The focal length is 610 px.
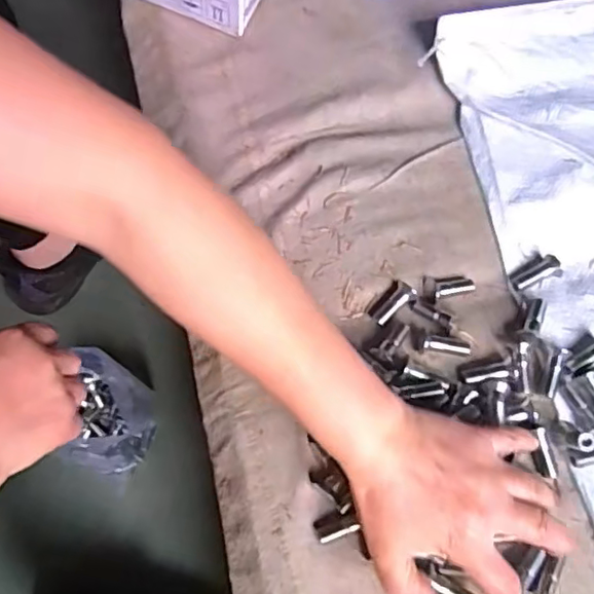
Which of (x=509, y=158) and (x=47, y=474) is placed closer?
(x=509, y=158)

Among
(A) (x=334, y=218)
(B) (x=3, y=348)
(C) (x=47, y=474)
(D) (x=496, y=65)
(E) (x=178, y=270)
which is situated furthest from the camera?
(C) (x=47, y=474)

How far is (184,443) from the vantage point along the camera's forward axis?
728mm

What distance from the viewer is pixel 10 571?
25.67 inches

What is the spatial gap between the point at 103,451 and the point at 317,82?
1.395 ft

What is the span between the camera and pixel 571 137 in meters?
0.508

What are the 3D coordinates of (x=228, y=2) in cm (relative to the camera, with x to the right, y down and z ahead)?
(-5.6, -23.7, 49.3)

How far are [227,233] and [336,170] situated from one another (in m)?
0.221

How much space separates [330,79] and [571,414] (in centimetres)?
32.1

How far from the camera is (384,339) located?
435 mm

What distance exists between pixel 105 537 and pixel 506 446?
0.496 meters

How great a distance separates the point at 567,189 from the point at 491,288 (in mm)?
102

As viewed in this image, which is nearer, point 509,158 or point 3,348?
point 3,348

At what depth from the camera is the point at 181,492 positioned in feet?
2.319

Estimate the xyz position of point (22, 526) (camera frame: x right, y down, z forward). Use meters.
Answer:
(-0.317, 0.265, 0.682)

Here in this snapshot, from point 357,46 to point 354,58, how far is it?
0.014 metres

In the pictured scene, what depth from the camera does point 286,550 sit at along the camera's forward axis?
0.393 metres

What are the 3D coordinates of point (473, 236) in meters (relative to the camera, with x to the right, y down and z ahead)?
(0.136, -0.046, 0.482)

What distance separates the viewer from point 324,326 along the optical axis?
32.7 centimetres

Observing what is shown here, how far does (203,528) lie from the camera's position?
685 millimetres

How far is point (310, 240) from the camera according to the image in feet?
1.540

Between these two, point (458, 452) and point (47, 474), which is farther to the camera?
point (47, 474)

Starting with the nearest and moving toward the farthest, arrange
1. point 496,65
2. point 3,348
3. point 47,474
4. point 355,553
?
point 3,348, point 355,553, point 496,65, point 47,474
